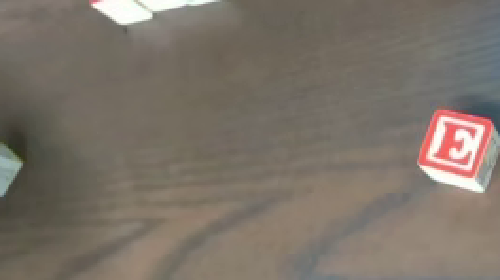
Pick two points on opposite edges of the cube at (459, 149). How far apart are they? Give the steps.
Real size ≈ 3.3 cm
Endpoints: (449, 182), (471, 116)
Size in the image = √((471 - 449)² + (182 - 116)²) = 70 px
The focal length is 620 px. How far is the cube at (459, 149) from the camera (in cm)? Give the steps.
Distance from the camera = focal length · real size / size in the image = 620 · 3.3 / 70 = 29.2 cm
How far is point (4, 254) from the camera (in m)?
0.447
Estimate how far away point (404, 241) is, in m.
0.329
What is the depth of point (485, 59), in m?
0.328
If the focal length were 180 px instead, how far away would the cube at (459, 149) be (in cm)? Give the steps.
Distance from the camera = focal length · real size / size in the image = 180 · 3.3 / 70 = 8.5 cm
